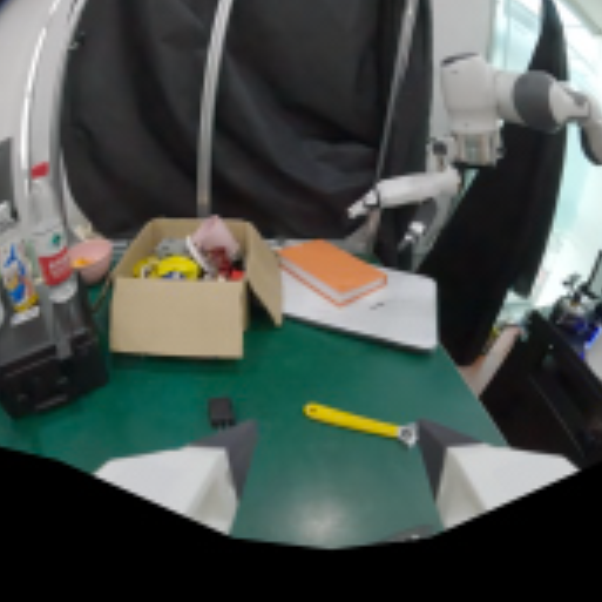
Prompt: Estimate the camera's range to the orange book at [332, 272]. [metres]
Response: Looks like 0.706 metres.

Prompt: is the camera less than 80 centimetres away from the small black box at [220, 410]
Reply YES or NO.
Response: YES

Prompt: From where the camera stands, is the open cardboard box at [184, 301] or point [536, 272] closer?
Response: The open cardboard box at [184, 301] is closest.

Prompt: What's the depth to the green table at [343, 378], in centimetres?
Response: Somewhere near 51.3 centimetres.

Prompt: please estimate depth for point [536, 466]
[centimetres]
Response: 6.8 centimetres from the camera.

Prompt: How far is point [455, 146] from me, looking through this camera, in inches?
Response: Somewhere near 15.9 inches.

